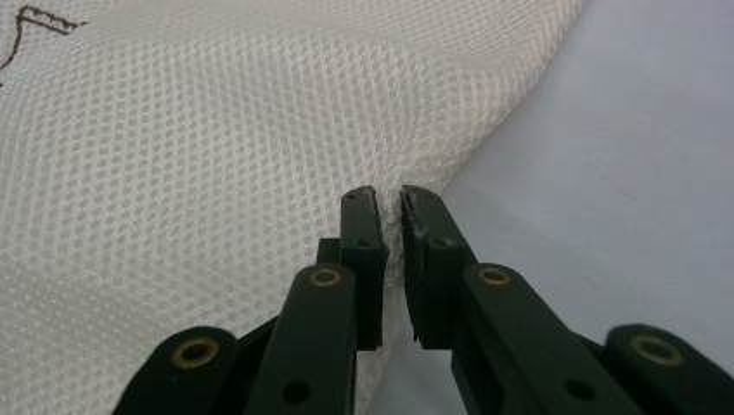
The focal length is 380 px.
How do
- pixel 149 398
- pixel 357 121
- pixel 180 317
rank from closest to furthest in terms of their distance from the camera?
pixel 149 398, pixel 180 317, pixel 357 121

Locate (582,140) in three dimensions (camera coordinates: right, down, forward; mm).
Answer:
(80, -24, 138)

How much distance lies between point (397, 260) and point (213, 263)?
0.063m

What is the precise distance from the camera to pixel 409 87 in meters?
0.137

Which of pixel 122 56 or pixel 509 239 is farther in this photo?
pixel 122 56

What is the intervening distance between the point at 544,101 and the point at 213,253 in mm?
135

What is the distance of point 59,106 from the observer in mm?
172

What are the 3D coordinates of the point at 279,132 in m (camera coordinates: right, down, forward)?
(-0.034, -0.030, 0.149)

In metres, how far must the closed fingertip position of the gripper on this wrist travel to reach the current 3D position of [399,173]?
0.019

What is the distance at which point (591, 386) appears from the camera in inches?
1.90

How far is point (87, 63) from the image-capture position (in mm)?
184

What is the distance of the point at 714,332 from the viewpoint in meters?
0.108

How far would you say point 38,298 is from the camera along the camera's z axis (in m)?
0.125

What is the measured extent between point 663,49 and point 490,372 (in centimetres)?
15.7

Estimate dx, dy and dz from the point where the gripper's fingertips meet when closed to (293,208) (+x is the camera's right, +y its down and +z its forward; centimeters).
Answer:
(-3.4, -0.6, 1.8)

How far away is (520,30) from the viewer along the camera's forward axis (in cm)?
15.6

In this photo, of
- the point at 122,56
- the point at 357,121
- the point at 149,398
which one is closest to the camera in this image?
the point at 149,398

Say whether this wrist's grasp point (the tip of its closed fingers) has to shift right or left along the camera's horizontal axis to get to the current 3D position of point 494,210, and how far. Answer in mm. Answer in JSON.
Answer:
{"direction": "right", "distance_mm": 36}

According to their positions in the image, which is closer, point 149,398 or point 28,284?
point 149,398

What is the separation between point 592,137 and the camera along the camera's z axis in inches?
5.43

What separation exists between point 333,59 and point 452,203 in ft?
0.253

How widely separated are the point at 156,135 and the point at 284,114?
0.058 metres

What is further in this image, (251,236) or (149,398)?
(251,236)

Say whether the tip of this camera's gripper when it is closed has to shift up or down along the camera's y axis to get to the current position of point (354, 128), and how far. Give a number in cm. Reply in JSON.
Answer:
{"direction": "up", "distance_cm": 3.5}

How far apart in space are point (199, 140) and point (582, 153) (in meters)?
0.149

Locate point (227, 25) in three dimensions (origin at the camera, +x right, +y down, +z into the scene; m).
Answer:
(-0.066, -0.087, 0.179)

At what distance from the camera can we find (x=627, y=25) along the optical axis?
0.155 meters
